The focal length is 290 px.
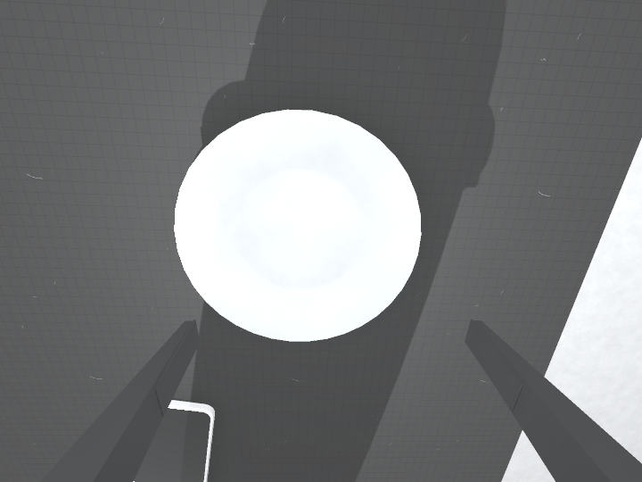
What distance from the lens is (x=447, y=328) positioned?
0.814ft

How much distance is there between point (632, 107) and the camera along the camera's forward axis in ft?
0.621

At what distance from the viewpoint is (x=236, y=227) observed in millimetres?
207

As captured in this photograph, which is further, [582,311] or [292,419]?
[582,311]

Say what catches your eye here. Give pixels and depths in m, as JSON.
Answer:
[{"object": "phone", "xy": [180, 445], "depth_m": 0.279}, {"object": "plate", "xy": [297, 225], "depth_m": 0.208}]

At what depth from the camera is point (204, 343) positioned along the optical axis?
9.72 inches

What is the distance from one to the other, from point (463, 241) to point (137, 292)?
25.2cm

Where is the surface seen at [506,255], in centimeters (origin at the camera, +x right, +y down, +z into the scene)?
(14.2, 1.1, 22.5)

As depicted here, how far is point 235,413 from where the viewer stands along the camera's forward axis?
27.7 cm

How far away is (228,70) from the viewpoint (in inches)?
6.91

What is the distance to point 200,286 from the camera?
0.204m

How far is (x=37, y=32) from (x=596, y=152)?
13.89 inches

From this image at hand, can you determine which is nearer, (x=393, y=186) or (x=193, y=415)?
(x=393, y=186)

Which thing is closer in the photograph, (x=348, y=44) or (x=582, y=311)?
(x=348, y=44)

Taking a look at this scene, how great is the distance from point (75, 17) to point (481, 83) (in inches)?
9.39

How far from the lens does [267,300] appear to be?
0.222m

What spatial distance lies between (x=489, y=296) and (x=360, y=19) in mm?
218

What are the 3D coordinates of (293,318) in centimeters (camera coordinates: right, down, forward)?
(-2.1, 5.9, 22.4)
